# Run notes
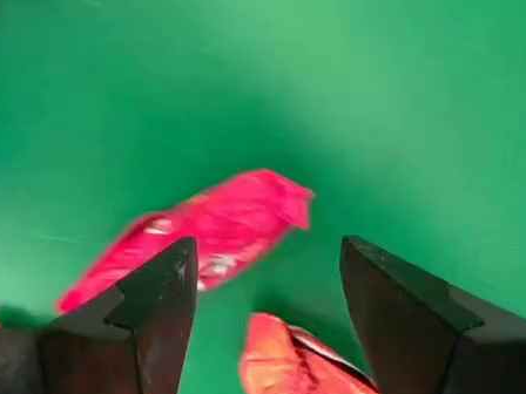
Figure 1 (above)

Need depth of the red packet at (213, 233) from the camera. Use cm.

12.1 centimeters

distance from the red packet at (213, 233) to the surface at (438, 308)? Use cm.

7.1 centimeters

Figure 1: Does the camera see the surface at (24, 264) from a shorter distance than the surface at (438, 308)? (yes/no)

no

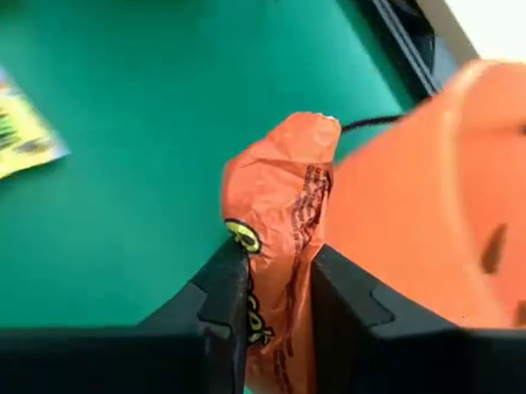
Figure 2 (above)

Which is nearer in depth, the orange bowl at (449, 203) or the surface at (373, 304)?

the surface at (373, 304)

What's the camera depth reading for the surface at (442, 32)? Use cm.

43.8 centimeters

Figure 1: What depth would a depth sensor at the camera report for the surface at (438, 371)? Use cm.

6.8 centimeters

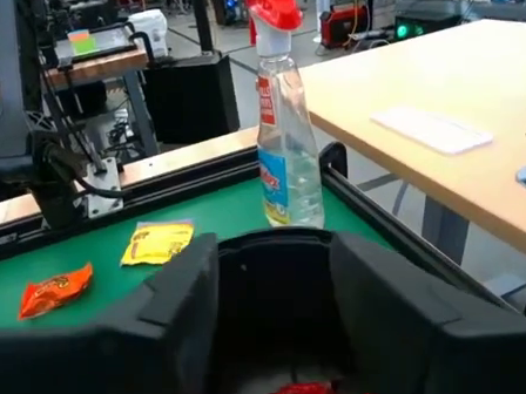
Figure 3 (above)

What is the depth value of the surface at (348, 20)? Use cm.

430.4 centimeters

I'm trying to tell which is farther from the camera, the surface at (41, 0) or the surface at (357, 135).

the surface at (357, 135)

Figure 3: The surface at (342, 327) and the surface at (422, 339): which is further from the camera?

the surface at (342, 327)

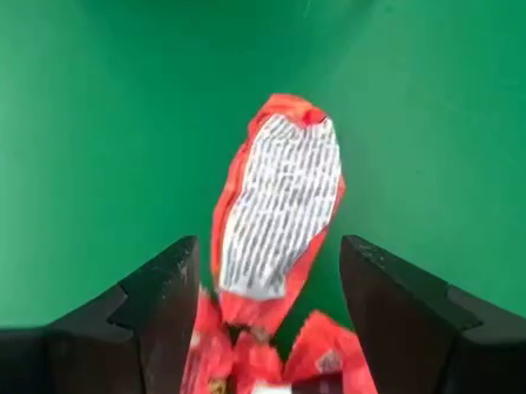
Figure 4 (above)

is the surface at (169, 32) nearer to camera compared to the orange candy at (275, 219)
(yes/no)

no

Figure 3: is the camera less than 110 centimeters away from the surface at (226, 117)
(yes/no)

no

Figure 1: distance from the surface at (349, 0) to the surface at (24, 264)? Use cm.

14.7 centimeters

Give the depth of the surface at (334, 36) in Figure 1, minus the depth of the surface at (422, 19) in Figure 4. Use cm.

-2.7 centimeters

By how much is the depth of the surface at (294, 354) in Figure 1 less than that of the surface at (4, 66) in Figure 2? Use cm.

8.6 centimeters

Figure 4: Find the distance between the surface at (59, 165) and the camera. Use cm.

15.4 centimeters

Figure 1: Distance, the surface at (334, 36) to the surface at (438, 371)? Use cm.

9.9 centimeters

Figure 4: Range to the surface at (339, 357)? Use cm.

11.6 centimeters

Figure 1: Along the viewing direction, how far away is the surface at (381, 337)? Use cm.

8.7 centimeters

